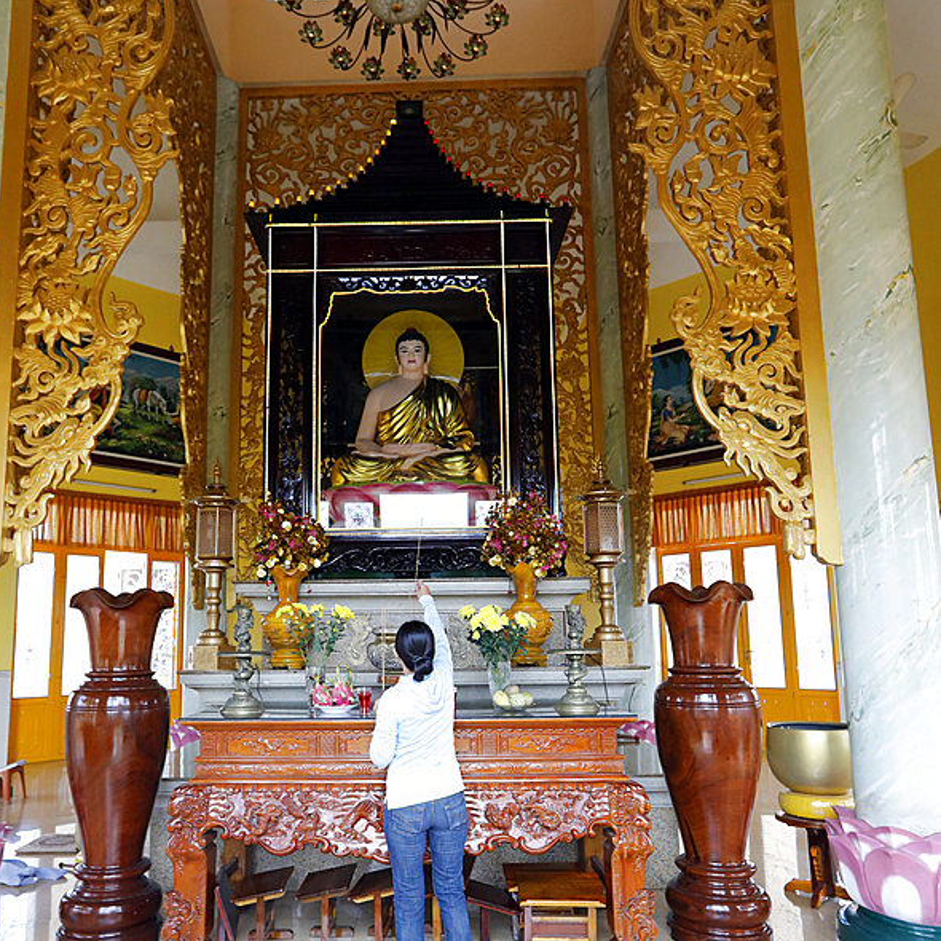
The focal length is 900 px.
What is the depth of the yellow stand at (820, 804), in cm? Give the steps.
Opposite edges: (778, 804), (854, 804)
Actual size ≈ 33.7 cm
Size in the image = 854 - 778 = 76 px
Distance = focal length * actual size / size in the image = 900 * 33.7 / 76 = 399.1 cm
